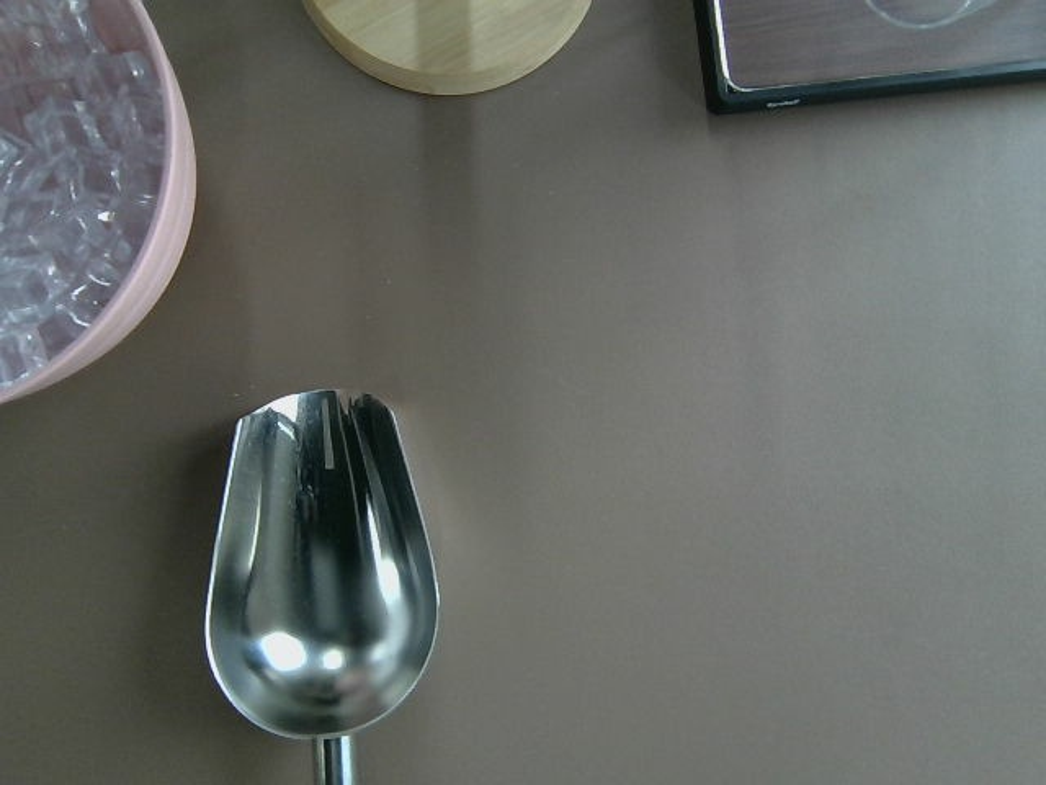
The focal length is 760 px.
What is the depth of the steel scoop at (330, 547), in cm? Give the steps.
True size ≈ 14.3 cm
Opposite edges: (304, 736), (352, 399)
Size in pixels = √((352 - 304)² + (736 - 399)²) = 340 px
Distance from the camera = focal length · true size / size in pixels = 760 · 14.3 / 340 = 32.0 cm
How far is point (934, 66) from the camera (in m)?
0.361
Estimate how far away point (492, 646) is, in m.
0.356
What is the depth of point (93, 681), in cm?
34.8
